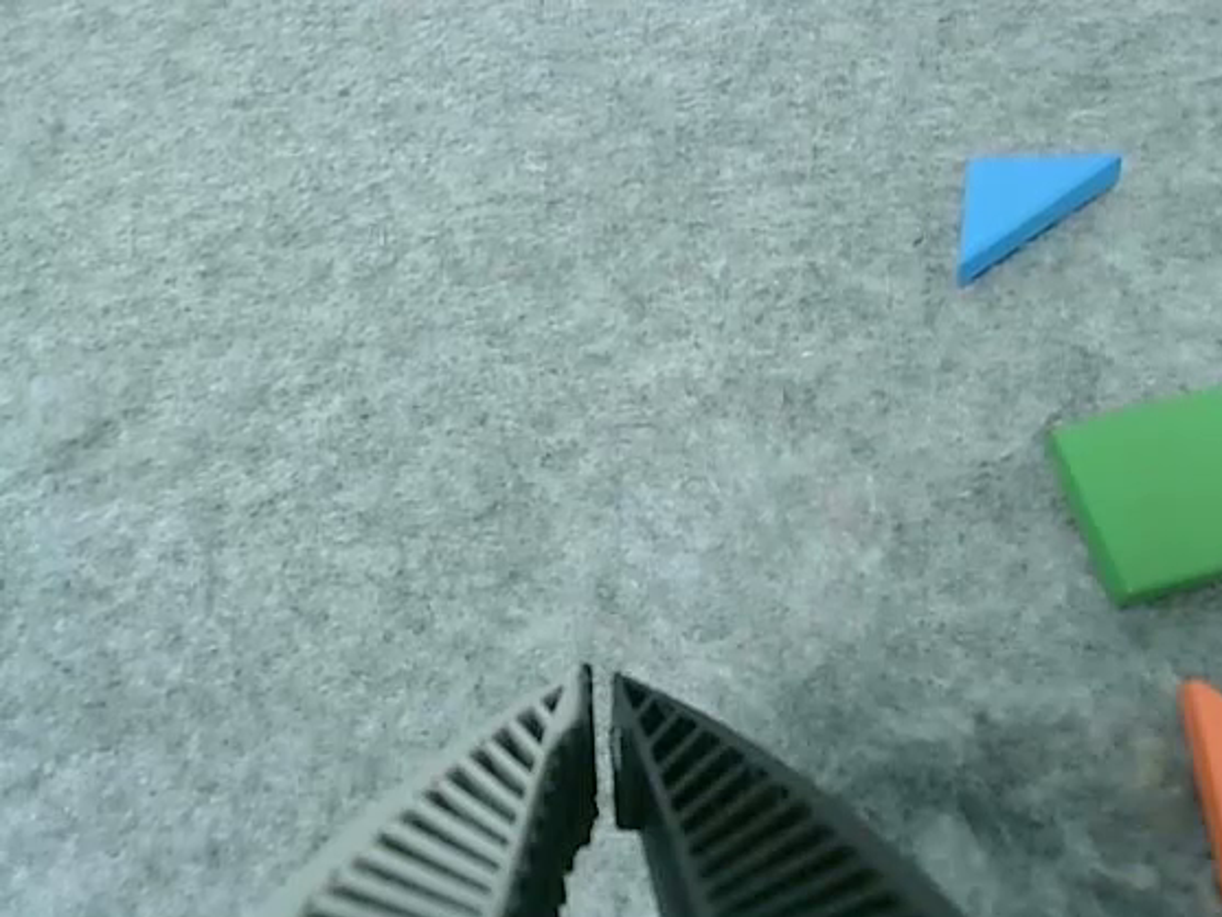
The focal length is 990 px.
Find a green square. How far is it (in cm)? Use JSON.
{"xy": [1183, 490], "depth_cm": 18.3}
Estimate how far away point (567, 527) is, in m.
0.216
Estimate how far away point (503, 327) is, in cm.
25.0
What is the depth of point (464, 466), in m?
0.229
